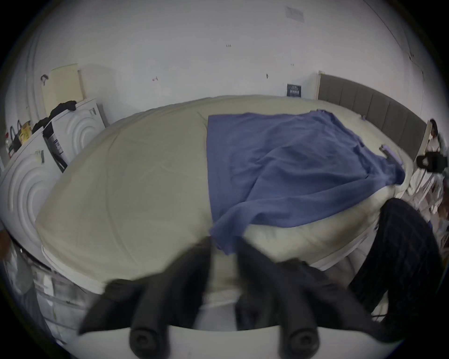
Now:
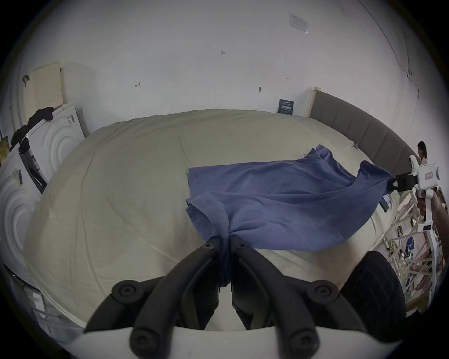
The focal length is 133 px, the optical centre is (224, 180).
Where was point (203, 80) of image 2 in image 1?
[214, 71]
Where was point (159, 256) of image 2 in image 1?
[177, 176]
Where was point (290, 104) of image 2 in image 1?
[298, 89]
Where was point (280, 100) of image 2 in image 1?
[288, 85]
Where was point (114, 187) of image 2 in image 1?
[138, 144]
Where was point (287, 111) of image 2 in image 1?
[296, 95]
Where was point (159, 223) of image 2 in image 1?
[180, 156]
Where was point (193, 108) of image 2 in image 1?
[206, 97]
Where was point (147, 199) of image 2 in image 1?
[170, 144]
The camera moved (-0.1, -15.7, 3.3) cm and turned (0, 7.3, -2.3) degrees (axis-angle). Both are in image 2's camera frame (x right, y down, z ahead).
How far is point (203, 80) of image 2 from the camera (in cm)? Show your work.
Match in image 1: (214, 71)
Lens distortion: too large to triangulate
Depth by eye ≈ 80.2 cm
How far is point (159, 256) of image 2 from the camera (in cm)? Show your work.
Match in image 1: (177, 176)
Lens distortion: too large to triangulate
Depth by eye ≈ 20.6 cm
